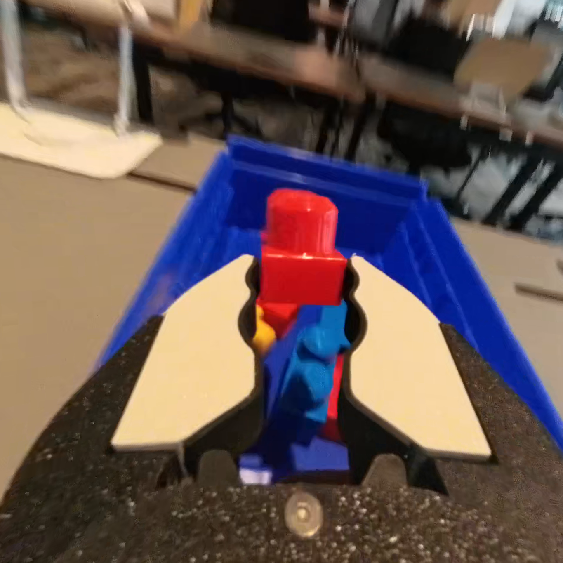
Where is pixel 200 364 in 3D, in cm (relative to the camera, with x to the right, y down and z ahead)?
(-1.8, 1.9, 7.8)

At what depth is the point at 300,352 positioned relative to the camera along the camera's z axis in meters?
0.230

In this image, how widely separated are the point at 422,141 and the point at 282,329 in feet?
6.536

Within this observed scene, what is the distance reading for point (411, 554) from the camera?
1.72 inches

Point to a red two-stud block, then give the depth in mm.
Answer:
(301, 248), 118 mm

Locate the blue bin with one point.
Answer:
(462, 270)

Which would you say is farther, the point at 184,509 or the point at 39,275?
the point at 39,275

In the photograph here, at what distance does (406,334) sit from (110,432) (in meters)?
0.069

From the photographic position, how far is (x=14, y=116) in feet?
1.577

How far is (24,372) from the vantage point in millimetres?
234

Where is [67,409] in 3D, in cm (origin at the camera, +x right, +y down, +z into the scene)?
(-4.2, 2.6, 6.9)

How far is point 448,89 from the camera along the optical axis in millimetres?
1630

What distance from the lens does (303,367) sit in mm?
211

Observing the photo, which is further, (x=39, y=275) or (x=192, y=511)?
(x=39, y=275)

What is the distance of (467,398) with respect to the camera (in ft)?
0.222

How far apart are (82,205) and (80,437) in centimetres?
37.3

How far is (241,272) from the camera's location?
11.2 cm

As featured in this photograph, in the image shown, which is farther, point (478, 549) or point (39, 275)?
point (39, 275)

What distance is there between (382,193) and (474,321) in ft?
0.595
